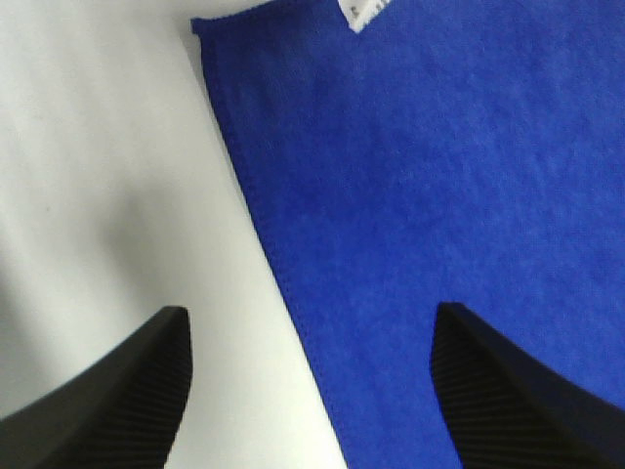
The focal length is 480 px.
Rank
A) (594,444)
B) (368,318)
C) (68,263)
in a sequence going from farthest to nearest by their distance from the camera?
1. (368,318)
2. (68,263)
3. (594,444)

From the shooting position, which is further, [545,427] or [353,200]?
[353,200]

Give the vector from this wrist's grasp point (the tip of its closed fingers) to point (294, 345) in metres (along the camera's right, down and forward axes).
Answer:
(-0.007, 0.026, 0.090)

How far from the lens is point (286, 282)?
0.670ft

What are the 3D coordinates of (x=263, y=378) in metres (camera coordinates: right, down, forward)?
(-0.021, 0.072, 0.210)

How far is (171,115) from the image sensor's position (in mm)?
185

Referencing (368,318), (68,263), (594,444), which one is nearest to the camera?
(594,444)

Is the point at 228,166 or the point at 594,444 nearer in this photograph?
the point at 594,444

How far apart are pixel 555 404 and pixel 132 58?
0.170m

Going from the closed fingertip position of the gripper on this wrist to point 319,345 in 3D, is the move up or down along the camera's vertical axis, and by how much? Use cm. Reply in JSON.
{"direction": "down", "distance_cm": 2.6}

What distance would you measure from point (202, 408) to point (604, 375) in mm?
201

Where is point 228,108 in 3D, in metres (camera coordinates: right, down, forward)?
(-0.032, -0.040, 0.187)

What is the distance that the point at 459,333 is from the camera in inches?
4.04

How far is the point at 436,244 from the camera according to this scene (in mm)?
217

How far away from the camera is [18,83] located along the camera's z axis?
172 mm

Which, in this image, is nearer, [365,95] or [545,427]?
[545,427]

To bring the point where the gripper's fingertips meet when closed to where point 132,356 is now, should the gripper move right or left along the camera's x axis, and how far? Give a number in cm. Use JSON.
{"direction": "left", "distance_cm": 3.3}

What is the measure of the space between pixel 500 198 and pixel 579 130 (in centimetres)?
4.9

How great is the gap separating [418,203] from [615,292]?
0.117 meters

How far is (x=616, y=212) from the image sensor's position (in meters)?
0.235

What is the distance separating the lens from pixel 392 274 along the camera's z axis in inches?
8.45

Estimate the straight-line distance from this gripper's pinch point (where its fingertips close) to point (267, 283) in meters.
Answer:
0.085

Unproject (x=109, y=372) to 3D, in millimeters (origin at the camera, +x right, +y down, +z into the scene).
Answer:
(-35, 28, 85)

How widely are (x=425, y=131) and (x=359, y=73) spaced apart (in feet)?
0.124

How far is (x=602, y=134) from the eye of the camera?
22.6 cm

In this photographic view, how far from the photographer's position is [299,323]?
20.9 centimetres

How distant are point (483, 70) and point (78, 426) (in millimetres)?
199
